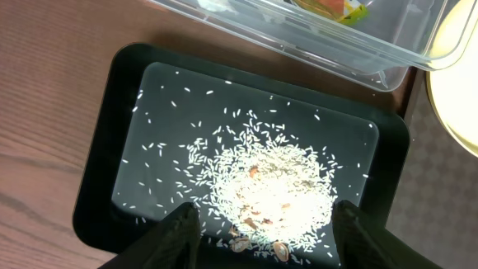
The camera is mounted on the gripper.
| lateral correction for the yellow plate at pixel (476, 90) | right by 8.6 inches |
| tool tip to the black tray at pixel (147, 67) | 8.8 inches |
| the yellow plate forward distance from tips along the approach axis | 7.3 inches |
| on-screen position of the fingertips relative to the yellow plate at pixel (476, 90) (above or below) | below |
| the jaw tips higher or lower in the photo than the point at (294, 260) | higher |
